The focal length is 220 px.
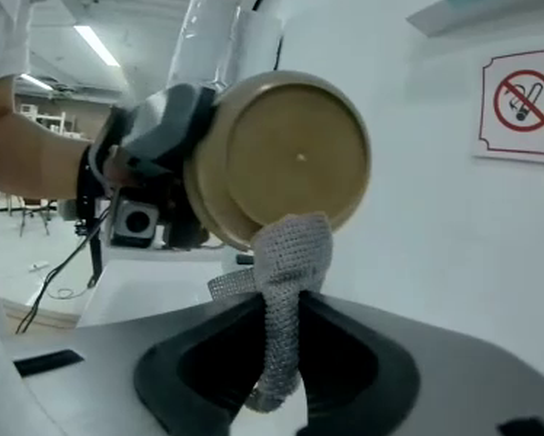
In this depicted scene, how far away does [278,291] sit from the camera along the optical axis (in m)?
0.100

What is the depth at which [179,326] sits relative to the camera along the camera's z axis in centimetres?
7.4

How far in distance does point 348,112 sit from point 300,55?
25.50 inches

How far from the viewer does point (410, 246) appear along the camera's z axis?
251 millimetres

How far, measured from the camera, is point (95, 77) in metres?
3.179

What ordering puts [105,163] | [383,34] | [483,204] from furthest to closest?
[383,34], [483,204], [105,163]

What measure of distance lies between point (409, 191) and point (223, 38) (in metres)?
0.787

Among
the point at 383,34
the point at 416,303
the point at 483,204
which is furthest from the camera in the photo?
the point at 383,34

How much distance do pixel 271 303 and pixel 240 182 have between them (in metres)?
0.057

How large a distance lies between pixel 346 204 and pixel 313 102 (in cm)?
4.6

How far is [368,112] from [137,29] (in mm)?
3200

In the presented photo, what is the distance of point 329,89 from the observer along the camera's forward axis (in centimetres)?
7.9

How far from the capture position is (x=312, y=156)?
85mm

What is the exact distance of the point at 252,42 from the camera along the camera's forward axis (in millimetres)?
650

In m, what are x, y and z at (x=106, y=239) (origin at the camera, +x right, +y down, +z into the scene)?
(-0.129, 0.021, 0.153)

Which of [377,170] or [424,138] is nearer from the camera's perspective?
[424,138]

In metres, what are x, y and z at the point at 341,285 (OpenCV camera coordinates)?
(0.119, 0.121, 0.373)

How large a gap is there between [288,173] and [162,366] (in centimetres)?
7.7

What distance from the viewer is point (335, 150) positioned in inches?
3.37

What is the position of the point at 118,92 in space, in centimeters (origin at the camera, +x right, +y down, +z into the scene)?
(-342.9, -258.8, 375.2)

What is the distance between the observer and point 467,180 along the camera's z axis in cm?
18.2

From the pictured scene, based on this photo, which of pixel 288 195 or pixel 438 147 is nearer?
pixel 288 195

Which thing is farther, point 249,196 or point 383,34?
point 383,34
